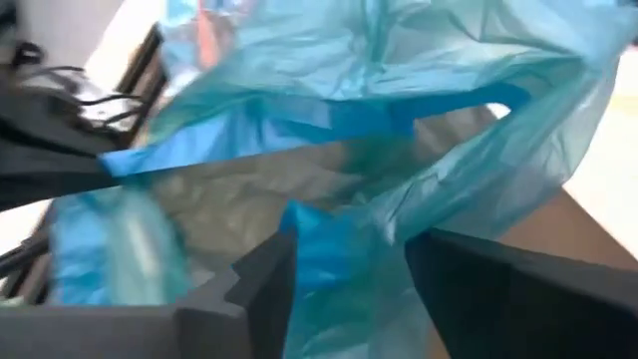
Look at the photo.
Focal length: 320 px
Q1. Depth to the spot at pixel x=119, y=106, please. Roughly is fine. Don't use digits.
A1. Five hundred ten millimetres

Q2. Estimate depth: the spot at pixel x=462, y=264. Roughly is fine. Don't use digits.
A2. Seventy-seven millimetres

Q3. Which is further off, the spot at pixel x=245, y=267 or the spot at pixel x=140, y=72?
A3. The spot at pixel x=140, y=72

Q4. Determine whether the spot at pixel x=228, y=271 or the spot at pixel x=577, y=185 is closer to the camera.
A4. The spot at pixel x=228, y=271

Q5. Say the depth of the spot at pixel x=275, y=249. Roughly is fine. Don't use digits.
A5. Eighty-six millimetres

Q6. How far is the spot at pixel x=119, y=106 to the spot at pixel x=228, y=271? Roughly is fine. Don't use digits.
A6. Five hundred forty-eight millimetres

